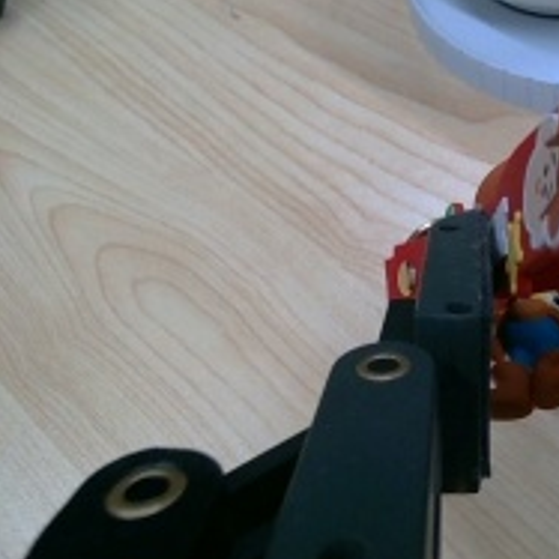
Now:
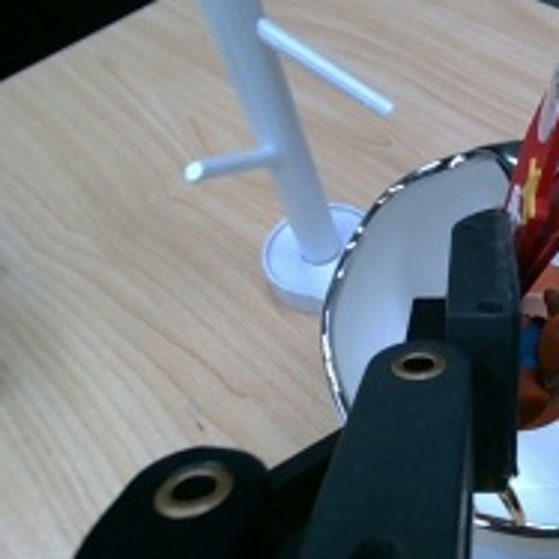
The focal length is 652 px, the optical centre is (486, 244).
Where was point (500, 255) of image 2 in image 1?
on the gripper
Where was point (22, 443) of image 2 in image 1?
[58, 41]
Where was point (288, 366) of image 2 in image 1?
out of view
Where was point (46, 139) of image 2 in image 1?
out of view
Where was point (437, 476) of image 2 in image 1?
on the gripper
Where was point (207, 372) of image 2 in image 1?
out of view
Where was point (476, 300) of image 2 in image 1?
on the gripper
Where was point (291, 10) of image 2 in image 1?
out of view
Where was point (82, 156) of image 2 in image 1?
out of view
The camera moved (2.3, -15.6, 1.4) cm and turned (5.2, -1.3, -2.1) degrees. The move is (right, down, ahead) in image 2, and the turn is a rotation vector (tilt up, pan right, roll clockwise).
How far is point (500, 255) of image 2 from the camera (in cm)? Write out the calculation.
Same point in image 1: it moves with the camera, so can't triangulate
Depth by eye ≈ 9.3 cm
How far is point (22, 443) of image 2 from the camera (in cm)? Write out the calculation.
Same point in image 1: (58, 41)
Lens distortion: small
With the camera's turn undone = (58, 41) rotated by (-5.2, 1.3, 2.1) degrees = (95, 92)
Disparity in y = 92 - 443 = -351 px
Pixels from centre = 92 - 244 = -152 px
Depth = (focal length * move down - pixels from centre * move ahead) / disparity = (652 * (-15.6) - (-152) * 1.4) / (-351) = (-10171.2 - (-212.8)) / (-351) = -9958.4 / (-351) = 28.4 cm
